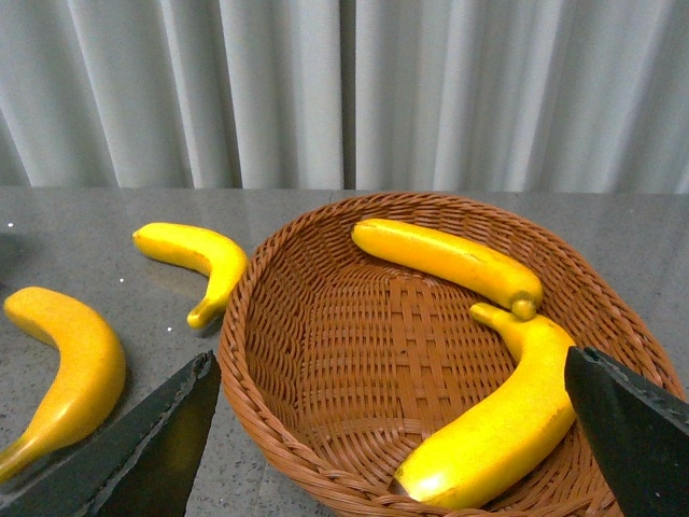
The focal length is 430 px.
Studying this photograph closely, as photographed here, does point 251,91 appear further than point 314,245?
Yes

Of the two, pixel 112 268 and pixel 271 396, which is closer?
pixel 271 396

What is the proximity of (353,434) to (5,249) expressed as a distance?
47.2 centimetres

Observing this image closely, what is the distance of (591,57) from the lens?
1.833 feet

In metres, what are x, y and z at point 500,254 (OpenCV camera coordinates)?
(0.131, -0.008, 0.361)

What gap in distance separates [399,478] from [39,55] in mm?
670

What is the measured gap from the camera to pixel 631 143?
1.990 feet

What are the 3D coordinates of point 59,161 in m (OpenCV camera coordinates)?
(-0.424, -0.153, 0.631)

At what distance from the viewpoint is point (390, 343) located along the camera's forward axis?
1.073 ft

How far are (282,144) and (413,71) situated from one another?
0.216 m

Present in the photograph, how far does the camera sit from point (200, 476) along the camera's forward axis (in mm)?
240

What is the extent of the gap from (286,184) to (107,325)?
407mm

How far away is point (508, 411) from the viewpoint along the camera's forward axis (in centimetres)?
22.0

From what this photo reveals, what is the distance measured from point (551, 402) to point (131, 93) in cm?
62.2

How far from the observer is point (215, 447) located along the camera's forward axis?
0.256m

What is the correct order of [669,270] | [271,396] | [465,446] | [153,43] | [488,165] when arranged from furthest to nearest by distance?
[488,165]
[153,43]
[669,270]
[271,396]
[465,446]

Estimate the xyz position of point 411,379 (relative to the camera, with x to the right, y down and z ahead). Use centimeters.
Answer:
(4.6, 7.9, 29.4)

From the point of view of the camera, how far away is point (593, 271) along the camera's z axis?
311mm

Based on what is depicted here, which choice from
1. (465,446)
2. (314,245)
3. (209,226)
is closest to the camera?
(465,446)

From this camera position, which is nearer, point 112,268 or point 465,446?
point 465,446

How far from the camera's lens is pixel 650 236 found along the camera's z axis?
1.668 feet

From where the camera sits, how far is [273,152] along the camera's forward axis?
64.3cm

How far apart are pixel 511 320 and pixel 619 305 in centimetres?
6.9
